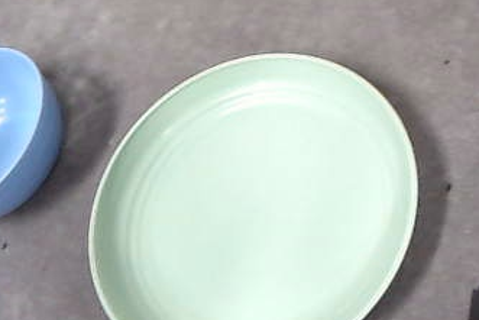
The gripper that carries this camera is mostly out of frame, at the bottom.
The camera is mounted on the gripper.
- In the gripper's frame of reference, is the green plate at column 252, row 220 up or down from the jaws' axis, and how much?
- It's 11 centimeters down in the gripper's frame.
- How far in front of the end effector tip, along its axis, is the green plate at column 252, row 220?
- 24 centimeters in the pointing direction.
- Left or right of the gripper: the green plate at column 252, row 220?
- Right, I think.
